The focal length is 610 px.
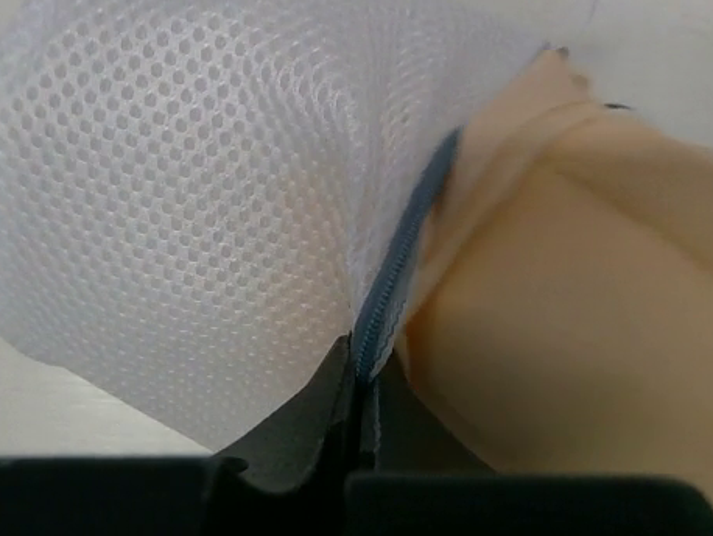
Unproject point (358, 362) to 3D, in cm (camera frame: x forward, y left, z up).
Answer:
(12.4, -0.1, -1.9)

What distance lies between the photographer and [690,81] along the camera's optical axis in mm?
284

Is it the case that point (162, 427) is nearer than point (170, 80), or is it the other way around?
point (170, 80)

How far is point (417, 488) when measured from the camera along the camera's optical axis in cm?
3.3

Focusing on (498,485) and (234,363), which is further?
(234,363)

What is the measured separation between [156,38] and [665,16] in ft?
0.802

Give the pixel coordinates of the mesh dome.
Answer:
(176, 165)

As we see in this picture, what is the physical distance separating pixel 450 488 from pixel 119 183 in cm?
13.5

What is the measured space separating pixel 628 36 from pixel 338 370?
0.244 meters

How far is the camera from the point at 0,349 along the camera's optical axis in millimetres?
287

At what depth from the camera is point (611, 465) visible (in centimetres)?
12.7

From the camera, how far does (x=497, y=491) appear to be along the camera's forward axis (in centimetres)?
3.2

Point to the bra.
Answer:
[659,321]

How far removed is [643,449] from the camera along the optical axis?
0.127 metres

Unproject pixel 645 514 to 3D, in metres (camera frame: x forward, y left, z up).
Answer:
(0.031, -0.015, -0.013)

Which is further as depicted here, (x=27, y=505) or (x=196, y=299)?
(x=196, y=299)

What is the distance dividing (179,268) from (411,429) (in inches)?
3.42

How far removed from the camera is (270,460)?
0.257ft

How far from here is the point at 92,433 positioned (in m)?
0.296
